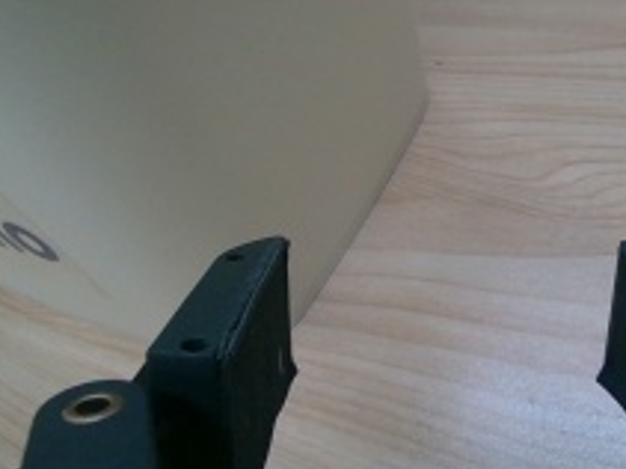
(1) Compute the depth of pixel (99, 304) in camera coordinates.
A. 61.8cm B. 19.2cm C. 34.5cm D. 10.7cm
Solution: B
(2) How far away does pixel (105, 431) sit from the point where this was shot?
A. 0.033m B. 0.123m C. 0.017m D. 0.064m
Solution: D
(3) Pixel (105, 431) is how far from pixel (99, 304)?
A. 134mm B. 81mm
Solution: A
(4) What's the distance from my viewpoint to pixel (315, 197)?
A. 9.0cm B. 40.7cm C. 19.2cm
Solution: C
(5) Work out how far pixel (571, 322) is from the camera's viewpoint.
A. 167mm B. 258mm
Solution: A
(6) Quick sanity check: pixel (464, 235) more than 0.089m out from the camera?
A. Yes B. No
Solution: A
